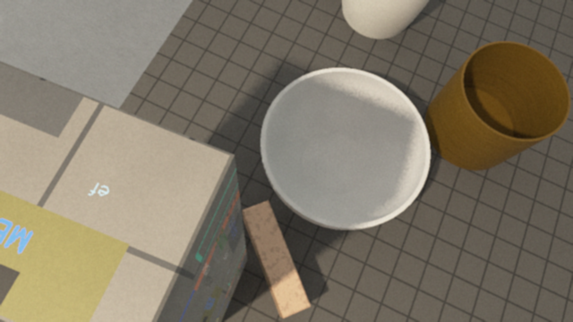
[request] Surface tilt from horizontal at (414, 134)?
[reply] 78°
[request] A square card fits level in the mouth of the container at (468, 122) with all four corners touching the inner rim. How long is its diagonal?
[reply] 0.08 metres
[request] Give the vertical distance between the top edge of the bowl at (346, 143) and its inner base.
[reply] 0.05 metres
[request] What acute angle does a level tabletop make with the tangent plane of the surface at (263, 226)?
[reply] 0°
